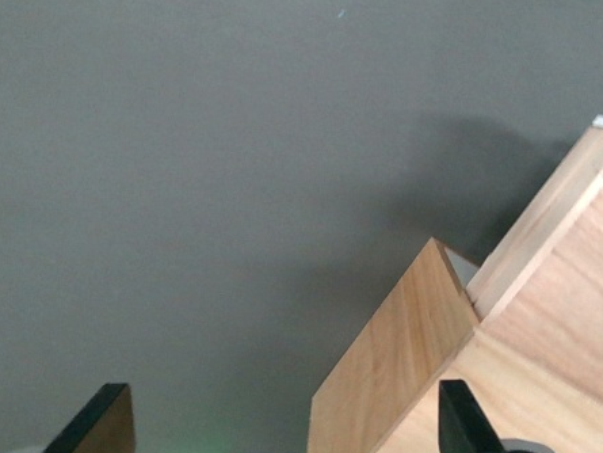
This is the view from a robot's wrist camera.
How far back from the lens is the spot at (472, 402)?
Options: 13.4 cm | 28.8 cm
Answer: 13.4 cm
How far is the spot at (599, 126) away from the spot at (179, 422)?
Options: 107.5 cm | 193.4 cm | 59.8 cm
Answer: 59.8 cm
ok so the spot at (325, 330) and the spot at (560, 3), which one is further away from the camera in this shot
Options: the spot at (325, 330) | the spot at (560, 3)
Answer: the spot at (325, 330)
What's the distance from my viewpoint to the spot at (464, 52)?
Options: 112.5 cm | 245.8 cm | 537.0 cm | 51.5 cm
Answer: 51.5 cm
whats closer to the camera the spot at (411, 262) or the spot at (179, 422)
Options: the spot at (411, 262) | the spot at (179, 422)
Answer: the spot at (411, 262)
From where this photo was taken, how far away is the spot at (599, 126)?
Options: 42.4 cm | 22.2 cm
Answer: 42.4 cm
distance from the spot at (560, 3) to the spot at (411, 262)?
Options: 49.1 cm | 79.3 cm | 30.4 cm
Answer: 30.4 cm
